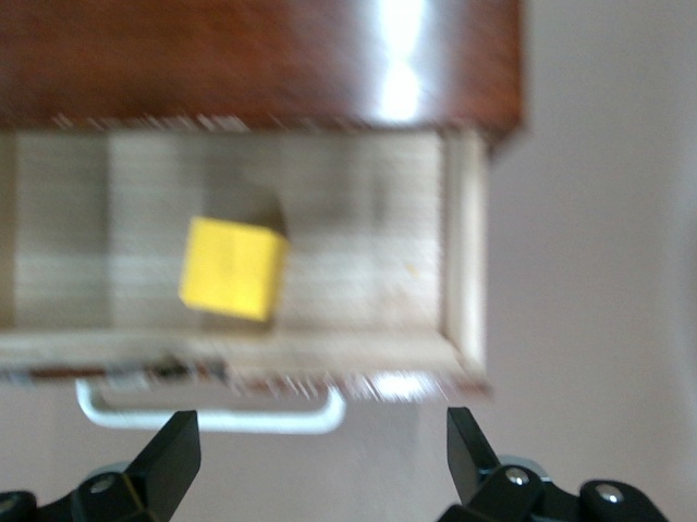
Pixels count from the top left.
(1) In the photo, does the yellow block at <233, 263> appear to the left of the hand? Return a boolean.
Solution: true
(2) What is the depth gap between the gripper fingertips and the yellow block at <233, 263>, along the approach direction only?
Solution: approximately 8.3cm
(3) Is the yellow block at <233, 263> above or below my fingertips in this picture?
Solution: above
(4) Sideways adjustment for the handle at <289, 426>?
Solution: 2.7cm left
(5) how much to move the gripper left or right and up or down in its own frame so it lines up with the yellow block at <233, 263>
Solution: 5.5cm left / 5.0cm up
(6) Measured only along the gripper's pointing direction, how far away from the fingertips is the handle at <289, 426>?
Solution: approximately 9.3cm
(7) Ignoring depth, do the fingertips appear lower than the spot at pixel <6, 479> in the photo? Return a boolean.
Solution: false
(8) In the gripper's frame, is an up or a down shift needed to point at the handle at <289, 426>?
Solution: down
